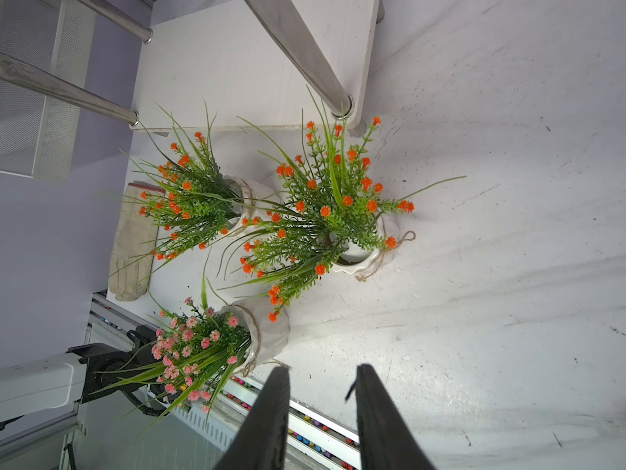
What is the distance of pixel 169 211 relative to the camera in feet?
1.05

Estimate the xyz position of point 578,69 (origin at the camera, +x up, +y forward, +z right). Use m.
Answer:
(0.163, 0.268, 0.283)

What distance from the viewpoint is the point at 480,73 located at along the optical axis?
0.31 meters

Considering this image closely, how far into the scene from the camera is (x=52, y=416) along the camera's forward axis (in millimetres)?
692

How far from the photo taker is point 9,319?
579mm

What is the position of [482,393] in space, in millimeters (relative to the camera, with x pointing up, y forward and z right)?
(-164, 291, 189)

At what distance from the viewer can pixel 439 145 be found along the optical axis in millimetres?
328

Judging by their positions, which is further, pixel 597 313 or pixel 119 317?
pixel 119 317

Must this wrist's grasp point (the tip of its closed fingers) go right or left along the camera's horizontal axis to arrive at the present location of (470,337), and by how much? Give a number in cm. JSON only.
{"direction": "right", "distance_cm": 17.8}

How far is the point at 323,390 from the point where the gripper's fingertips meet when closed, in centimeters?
32.5

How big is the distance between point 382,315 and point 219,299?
0.30 meters

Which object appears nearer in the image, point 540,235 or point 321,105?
point 540,235

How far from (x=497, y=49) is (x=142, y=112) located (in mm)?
606

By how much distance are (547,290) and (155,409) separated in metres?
0.68

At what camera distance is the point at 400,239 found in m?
0.34

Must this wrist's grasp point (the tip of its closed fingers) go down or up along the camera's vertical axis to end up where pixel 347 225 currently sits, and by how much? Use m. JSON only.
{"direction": "up", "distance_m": 0.057}

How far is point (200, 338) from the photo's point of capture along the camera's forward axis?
0.988 feet

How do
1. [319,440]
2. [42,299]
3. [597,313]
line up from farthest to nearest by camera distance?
[42,299], [319,440], [597,313]

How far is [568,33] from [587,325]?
28.9 cm

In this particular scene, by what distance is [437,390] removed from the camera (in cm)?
31.2

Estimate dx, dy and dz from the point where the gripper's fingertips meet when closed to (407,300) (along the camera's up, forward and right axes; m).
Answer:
(-0.028, 0.239, 0.117)

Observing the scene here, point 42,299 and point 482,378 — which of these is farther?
point 42,299

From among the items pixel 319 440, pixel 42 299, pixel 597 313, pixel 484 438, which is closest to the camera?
pixel 597 313

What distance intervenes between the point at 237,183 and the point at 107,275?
577mm

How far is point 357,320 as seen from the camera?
1.192ft

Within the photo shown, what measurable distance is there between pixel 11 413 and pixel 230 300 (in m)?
0.29

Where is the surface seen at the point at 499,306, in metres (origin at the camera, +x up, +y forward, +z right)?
(-0.074, 0.289, 0.208)
